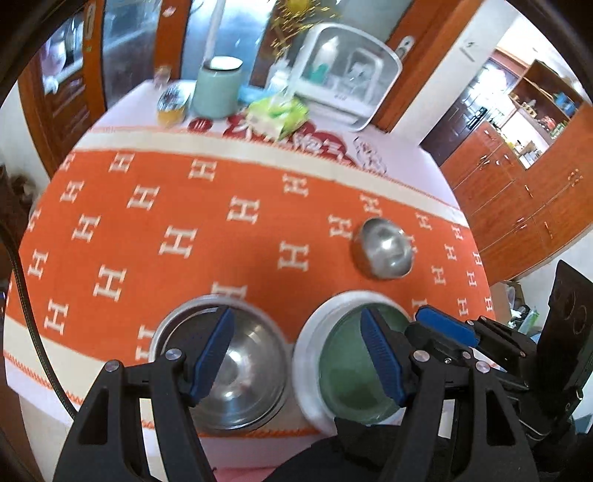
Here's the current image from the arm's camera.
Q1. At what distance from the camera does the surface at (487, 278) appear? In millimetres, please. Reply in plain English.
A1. The surface at (487, 278) appears at a camera distance of 1414mm.

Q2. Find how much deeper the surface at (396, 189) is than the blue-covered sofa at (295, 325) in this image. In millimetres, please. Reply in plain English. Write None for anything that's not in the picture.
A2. None

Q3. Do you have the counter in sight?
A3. yep

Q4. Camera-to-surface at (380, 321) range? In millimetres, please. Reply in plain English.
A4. Looking through the camera, the surface at (380, 321) is about 100mm away.

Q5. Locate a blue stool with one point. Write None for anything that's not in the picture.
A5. None

